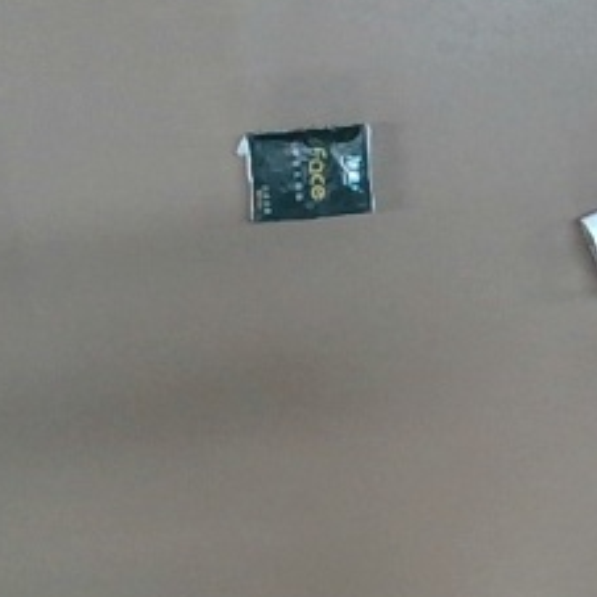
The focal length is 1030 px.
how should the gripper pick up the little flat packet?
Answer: pinch it gently by its edges so it doesn't get squeezed hard or torn.
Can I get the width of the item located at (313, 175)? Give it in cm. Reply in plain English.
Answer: It measures about 5.3 centimetres.
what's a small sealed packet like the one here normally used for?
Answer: it's normally used to hold a small single portion of some product until it's torn open.
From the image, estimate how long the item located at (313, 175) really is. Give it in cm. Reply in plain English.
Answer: 7.5 centimetres end to end.
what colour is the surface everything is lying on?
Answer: it's a dull greyish brown.
